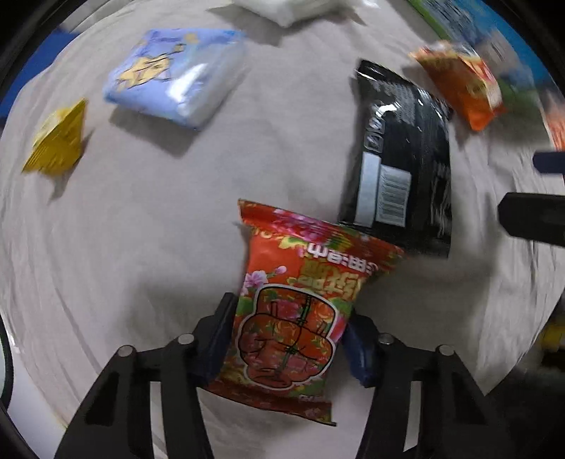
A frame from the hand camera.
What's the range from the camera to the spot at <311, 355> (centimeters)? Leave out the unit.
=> 8
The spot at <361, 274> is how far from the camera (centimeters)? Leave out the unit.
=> 8
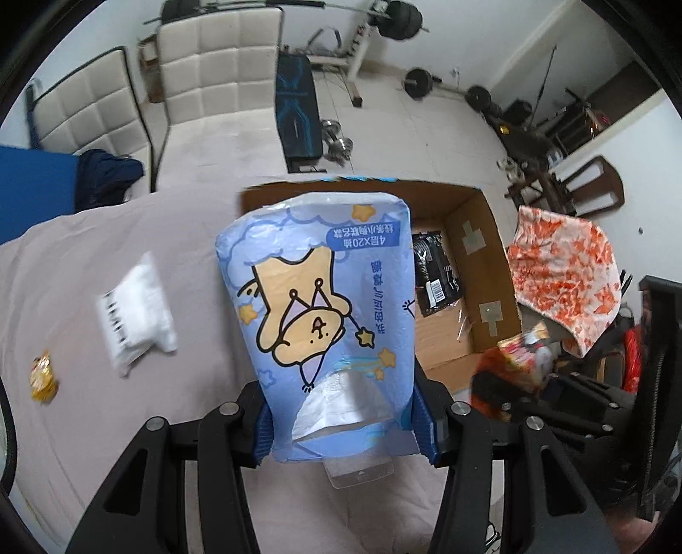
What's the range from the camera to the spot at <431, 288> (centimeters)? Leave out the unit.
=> 37
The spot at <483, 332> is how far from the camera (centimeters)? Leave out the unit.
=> 37
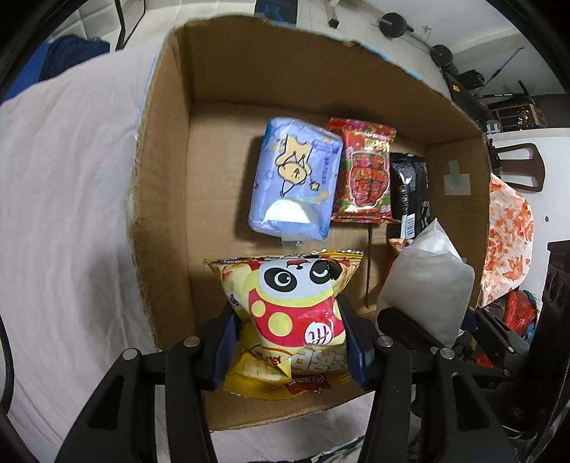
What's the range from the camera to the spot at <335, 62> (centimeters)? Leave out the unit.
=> 11
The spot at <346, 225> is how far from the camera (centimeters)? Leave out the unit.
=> 24
